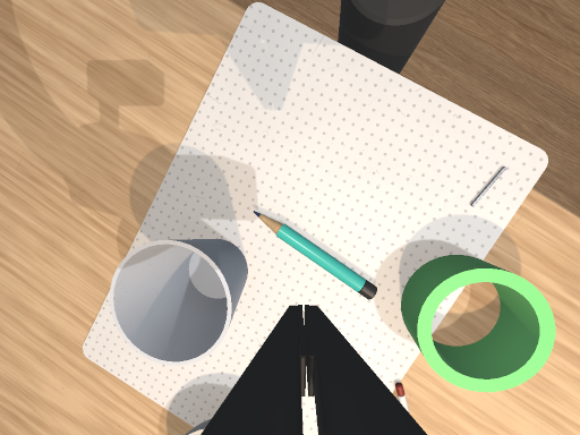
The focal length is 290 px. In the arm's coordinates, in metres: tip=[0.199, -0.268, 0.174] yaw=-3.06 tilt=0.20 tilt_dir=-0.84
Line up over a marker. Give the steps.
Marker: at (321, 257)
Going straight down, the gripper lands at: (314, 254)
Error right in the picture ≈ 0.007 m
Error up in the picture ≈ -0.004 m
Picture right, in the arm's axes = (cos(yaw), sin(yaw)) = (cos(-3.06), sin(-3.06)) = (-0.997, -0.082)
Picture up, in the arm's axes = (-sin(yaw), cos(yaw)) = (0.082, -0.997)
Move = error right × picture right + error up × picture up = 0.007 × (-0.997, -0.082) + (-0.004) × (0.082, -0.997) = (-0.007, 0.003) m
Target = tip + move = (0.199, -0.268) + (-0.007, 0.003) = (0.192, -0.265) m
Length of the move = √((-0.007)² + 0.003²) = 0.008 m
Already lined up (within 0.02 m)? 0.008 < 0.02, so yes
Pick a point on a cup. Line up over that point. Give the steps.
Cup: at (177, 297)
Going straight down, the gripper lands at: (314, 254)
Error right in the picture ≈ -0.125 m
Error up in the picture ≈ -0.040 m
Picture right, in the arm's axes = (cos(yaw), sin(yaw)) = (cos(-3.06), sin(-3.06)) = (-0.997, -0.082)
Picture up, in the arm's axes = (-sin(yaw), cos(yaw)) = (0.082, -0.997)
Move = error right × picture right + error up × picture up = -0.125 × (-0.997, -0.082) + (-0.040) × (0.082, -0.997) = (0.121, 0.050) m
Target = tip + move = (0.199, -0.268) + (0.121, 0.050) = (0.320, -0.218) m
Length of the move = √(0.121² + 0.050²) = 0.131 m
Already lined up (within 0.02 m)? 0.131 ≥ 0.02, so no
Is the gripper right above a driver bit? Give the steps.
Driver bit: at (488, 186)
Going straight down, the gripper lands at: (314, 254)
Error right in the picture ≈ 0.150 m
Error up in the picture ≈ 0.061 m
Picture right, in the arm's axes = (cos(yaw), sin(yaw)) = (cos(-3.06), sin(-3.06)) = (-0.997, -0.082)
Picture up, in the arm's axes = (-sin(yaw), cos(yaw)) = (0.082, -0.997)
Move = error right × picture right + error up × picture up = 0.150 × (-0.997, -0.082) + 0.061 × (0.082, -0.997) = (-0.145, -0.073) m
Target = tip + move = (0.199, -0.268) + (-0.145, -0.073) = (0.054, -0.341) m
Length of the move = √((-0.145)² + (-0.073)²) = 0.162 m
Lined up (within 0.02 m)? 0.162 ≥ 0.02, so no
